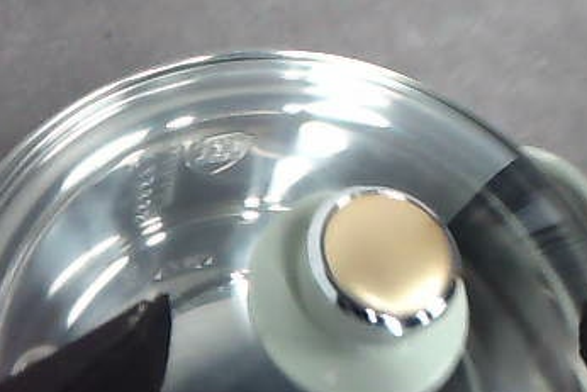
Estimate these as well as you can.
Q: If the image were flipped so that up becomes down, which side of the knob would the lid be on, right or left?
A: left
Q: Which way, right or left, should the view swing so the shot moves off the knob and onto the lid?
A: left
